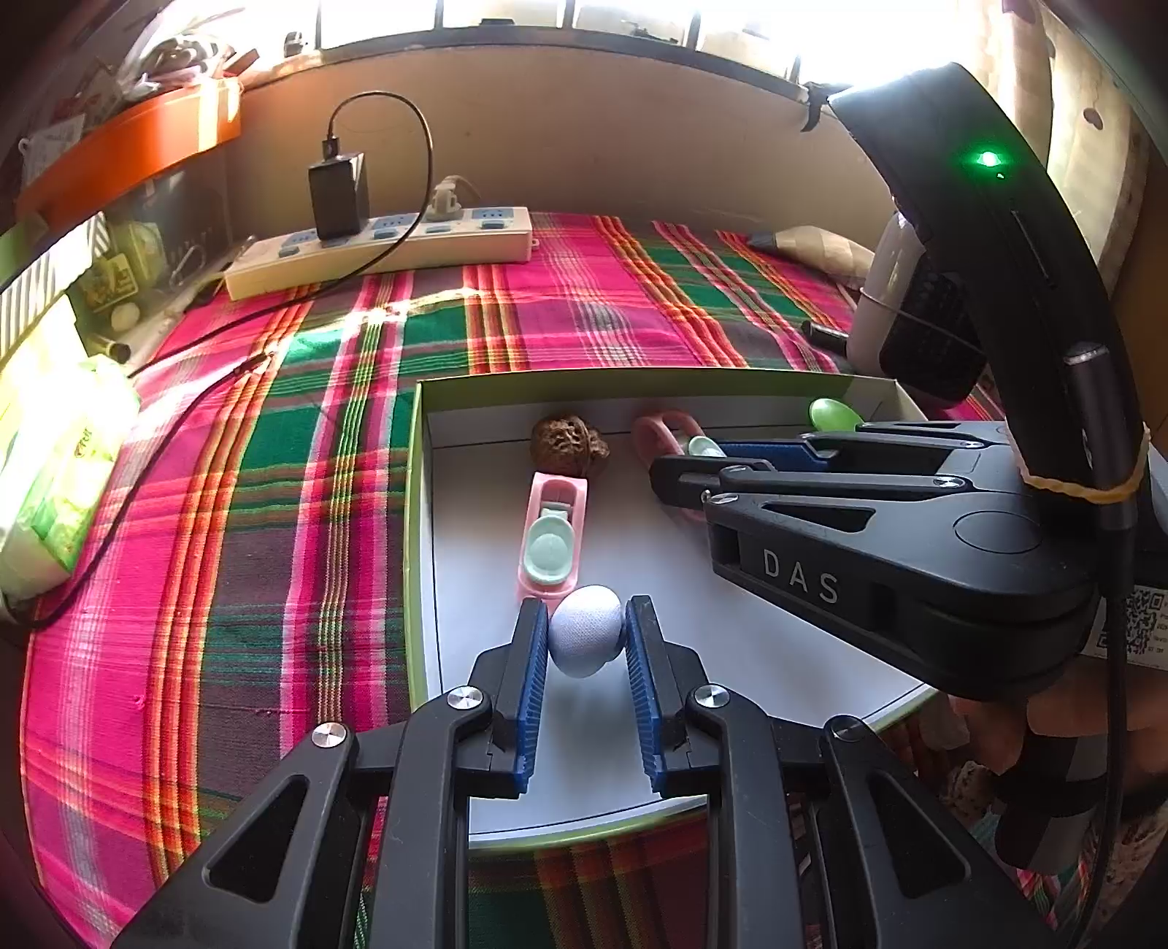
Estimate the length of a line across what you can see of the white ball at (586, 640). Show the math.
Physical size ~ 2.4 cm
Opposite edges: (582, 586), (590, 676)
Size in pixels = sqrt((590 - 582)**2 + (676 - 586)**2) = 90 px
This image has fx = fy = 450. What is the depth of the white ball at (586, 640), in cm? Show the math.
Distance = focal length * physical size / size in pixels = 450 * 2.4 / 90 = 12.0 cm
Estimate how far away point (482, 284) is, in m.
0.27
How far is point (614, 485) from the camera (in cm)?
17.4
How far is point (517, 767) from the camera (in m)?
0.07
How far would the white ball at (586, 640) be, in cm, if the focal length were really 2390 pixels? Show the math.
Distance = focal length * physical size / size in pixels = 2390 * 2.4 / 90 = 63.7 cm
